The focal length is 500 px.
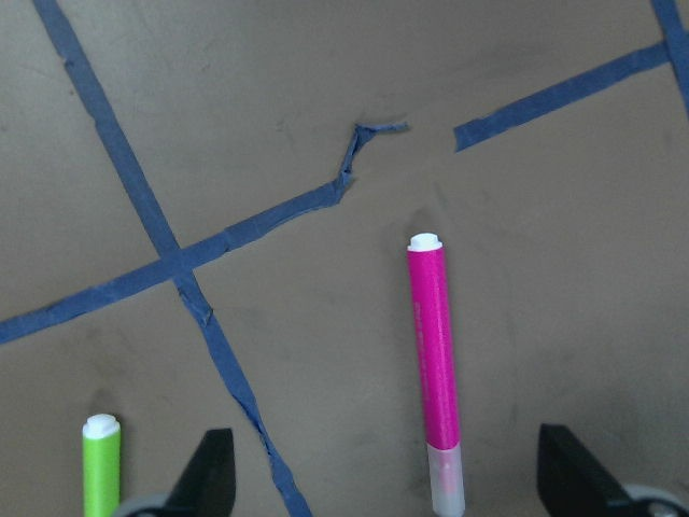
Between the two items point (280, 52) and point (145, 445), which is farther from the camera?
point (145, 445)

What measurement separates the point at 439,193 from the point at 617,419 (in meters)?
0.140

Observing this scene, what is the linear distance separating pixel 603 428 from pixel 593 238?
0.305ft

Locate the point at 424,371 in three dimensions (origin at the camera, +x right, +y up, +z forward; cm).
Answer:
(3.4, -5.3, 22.7)

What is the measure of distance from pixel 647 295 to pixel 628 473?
90 mm

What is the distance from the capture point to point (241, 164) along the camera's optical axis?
0.216 meters

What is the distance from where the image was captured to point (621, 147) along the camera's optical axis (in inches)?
8.66

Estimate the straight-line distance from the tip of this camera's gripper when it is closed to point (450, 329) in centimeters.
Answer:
8.3

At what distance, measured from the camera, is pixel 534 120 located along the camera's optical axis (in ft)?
0.712

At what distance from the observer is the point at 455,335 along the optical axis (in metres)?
0.231

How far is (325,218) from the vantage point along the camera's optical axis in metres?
0.220

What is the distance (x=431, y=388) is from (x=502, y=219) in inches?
3.26

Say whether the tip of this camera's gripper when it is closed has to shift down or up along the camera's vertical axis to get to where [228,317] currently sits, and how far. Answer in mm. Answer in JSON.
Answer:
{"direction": "up", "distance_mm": 32}

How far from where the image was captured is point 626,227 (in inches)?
8.88

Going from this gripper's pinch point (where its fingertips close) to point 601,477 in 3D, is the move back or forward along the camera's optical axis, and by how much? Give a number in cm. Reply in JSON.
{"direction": "back", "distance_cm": 4.5}

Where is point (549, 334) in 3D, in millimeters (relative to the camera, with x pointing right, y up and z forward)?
(93, -37, 232)

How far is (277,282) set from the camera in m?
0.224

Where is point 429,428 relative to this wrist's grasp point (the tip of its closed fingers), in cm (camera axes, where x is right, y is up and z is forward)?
(2.5, -2.0, 7.1)

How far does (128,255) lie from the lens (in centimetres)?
22.0

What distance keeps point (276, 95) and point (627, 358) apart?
201 millimetres

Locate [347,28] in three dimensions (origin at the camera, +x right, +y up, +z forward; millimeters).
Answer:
(-2, 95, 209)

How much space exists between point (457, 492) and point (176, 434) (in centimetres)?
13.4

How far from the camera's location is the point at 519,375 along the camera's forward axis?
0.234 m
